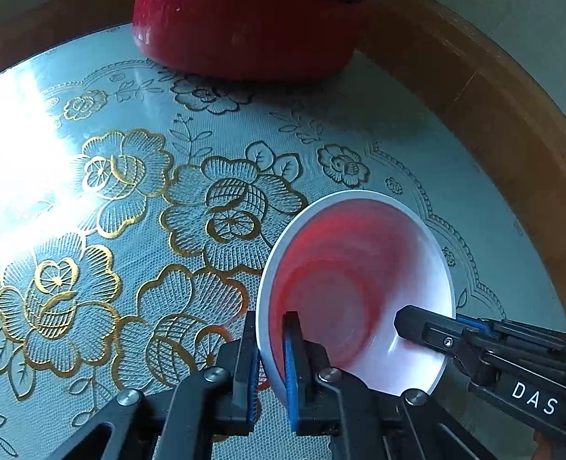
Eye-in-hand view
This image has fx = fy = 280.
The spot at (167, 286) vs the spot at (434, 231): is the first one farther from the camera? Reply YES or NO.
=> NO
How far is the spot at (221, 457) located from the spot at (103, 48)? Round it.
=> 51 cm
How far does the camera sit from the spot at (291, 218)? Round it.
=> 22 cm
